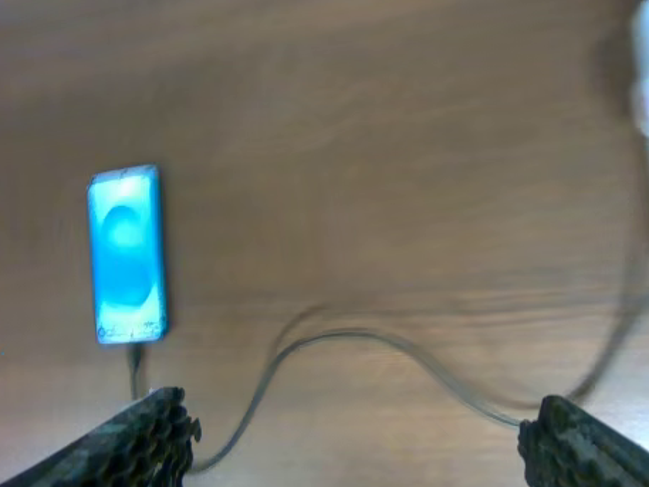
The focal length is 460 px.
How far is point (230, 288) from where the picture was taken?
42.6 cm
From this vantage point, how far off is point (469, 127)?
37.3 cm
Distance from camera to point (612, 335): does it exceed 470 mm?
No
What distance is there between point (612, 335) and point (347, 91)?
29.5 cm
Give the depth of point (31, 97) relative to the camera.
50.9 cm
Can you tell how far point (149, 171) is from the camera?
44.9 cm
